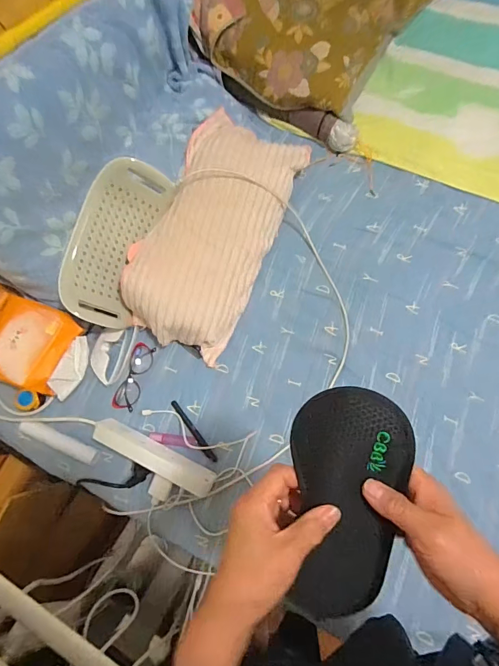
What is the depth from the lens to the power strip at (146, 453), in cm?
70.5
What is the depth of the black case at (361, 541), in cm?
32.5
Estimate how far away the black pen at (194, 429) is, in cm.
73.1
